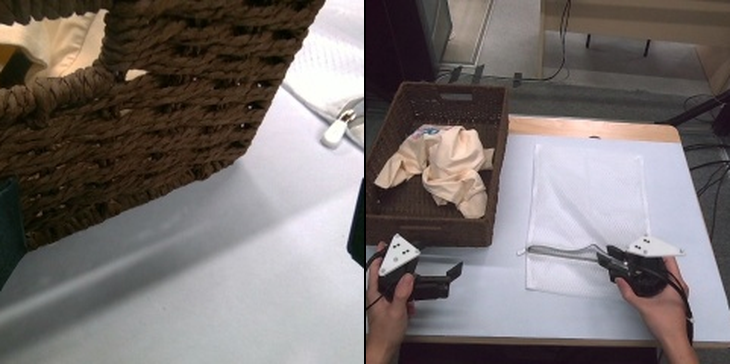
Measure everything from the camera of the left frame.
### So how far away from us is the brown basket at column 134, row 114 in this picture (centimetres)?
11.4 cm

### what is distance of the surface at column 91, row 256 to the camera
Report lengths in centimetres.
13.9 cm

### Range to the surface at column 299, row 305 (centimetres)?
14.3 cm

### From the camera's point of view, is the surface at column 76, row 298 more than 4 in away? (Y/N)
Y

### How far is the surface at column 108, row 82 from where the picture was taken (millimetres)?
97 mm

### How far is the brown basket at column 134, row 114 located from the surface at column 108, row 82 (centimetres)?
1.9 cm

